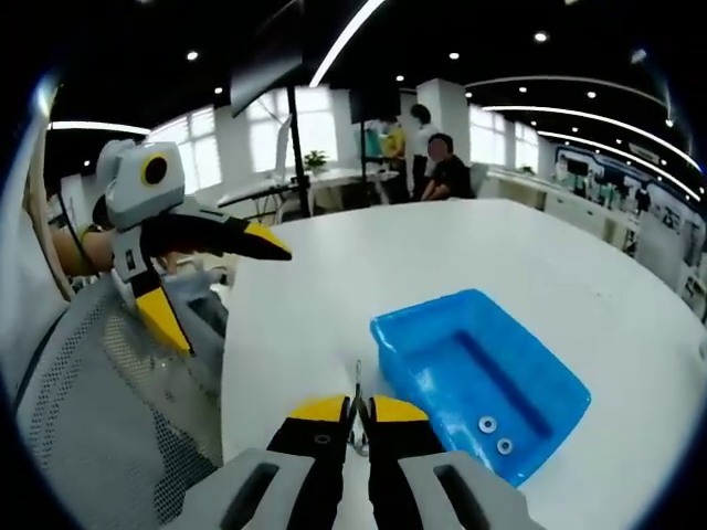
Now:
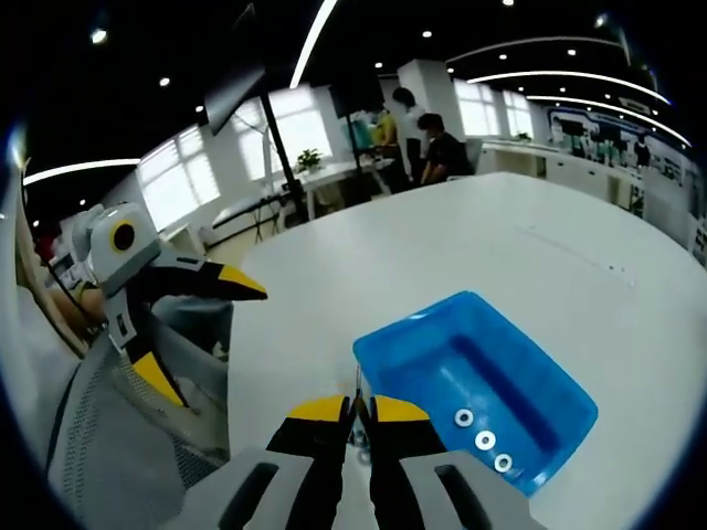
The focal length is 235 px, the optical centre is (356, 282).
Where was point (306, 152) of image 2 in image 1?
[313, 153]
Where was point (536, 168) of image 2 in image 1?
[535, 202]
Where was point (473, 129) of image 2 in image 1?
[479, 156]
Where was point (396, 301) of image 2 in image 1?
[401, 297]
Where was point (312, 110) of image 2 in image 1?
[326, 112]
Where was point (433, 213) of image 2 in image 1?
[437, 226]
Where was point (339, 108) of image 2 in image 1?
[356, 113]
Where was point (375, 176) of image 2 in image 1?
[377, 186]
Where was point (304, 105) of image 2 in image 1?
[320, 105]
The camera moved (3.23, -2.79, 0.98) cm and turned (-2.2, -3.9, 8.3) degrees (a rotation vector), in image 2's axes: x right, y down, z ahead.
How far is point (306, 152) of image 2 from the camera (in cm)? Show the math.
Same point in image 1: (313, 153)
Lens distortion: too large to triangulate
Depth by eye ~ 260.4 cm
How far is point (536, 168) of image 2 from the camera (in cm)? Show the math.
Same point in image 1: (535, 202)
Lens distortion: too large to triangulate
Depth by eye ~ 235.0 cm
